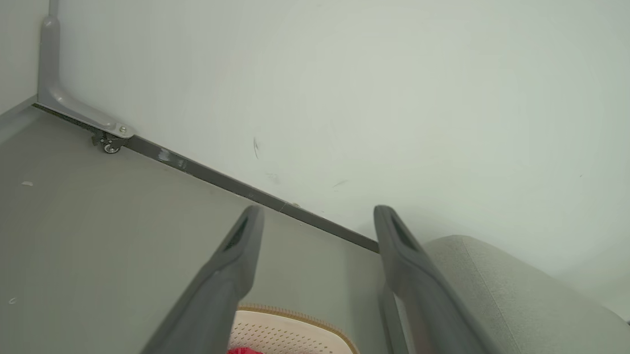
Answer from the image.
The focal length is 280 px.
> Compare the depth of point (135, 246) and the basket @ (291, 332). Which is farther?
Point (135, 246).
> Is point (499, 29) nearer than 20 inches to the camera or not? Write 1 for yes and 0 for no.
0
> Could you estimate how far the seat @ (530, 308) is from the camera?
21.3 inches.
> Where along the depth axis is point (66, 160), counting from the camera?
25.6 inches.
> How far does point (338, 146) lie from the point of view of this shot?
31.2 inches.
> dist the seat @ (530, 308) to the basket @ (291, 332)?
20.0 inches.
